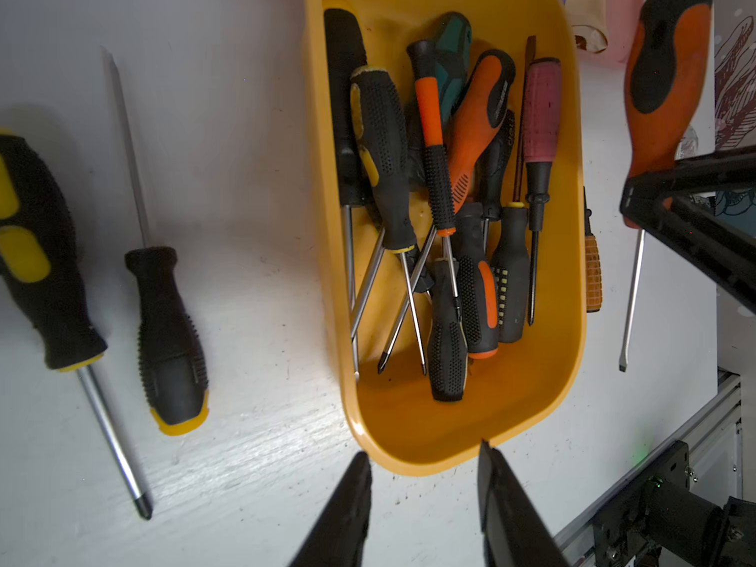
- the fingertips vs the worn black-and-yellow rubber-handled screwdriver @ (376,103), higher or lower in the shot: lower
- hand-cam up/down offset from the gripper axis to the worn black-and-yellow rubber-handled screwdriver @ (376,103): up 8.4 cm
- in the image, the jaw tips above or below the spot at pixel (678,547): above
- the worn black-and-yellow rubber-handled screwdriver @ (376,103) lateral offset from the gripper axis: left 2.3 cm
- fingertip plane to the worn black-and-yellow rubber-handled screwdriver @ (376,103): 10.8 cm
